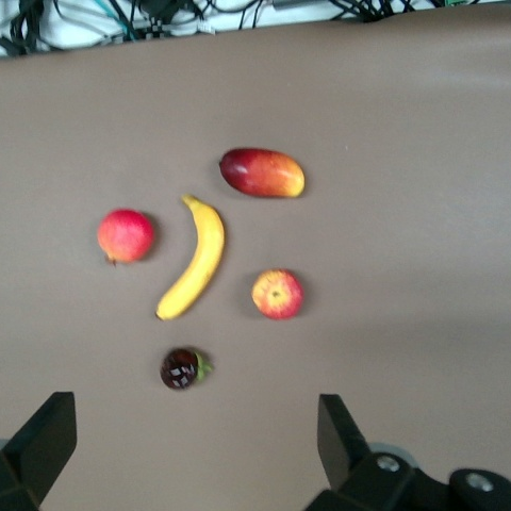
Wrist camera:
the larger plain red fruit at 126,234 vertical offset from gripper line, gripper frame (mm): 61 up
TCP to the apple at 277,290 along tool axis (mm): 399
fingertip-to-banana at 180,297 distance (mm): 448
